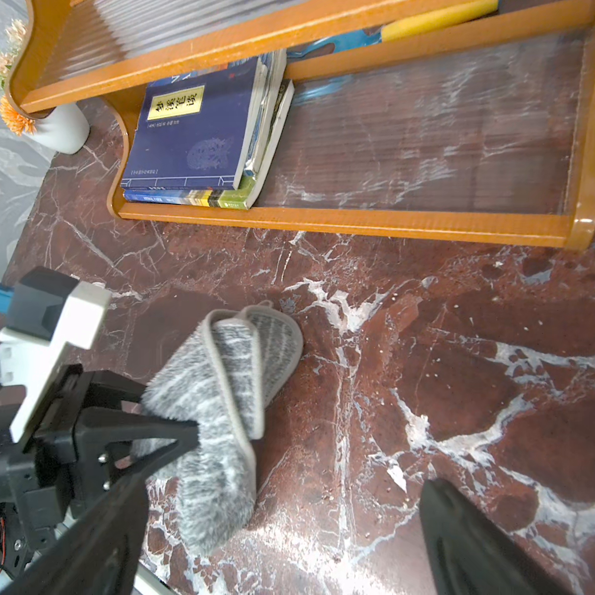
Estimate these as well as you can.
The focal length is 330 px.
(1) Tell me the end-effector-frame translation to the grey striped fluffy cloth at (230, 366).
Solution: Left 3.8 cm, down 5.8 cm, forward 13.0 cm.
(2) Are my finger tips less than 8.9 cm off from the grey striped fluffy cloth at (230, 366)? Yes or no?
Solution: No.
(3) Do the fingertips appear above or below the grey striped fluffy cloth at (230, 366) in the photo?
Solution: Below.
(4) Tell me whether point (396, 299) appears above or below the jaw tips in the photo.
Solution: Above.
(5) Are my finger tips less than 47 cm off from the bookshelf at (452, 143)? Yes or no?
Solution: Yes.
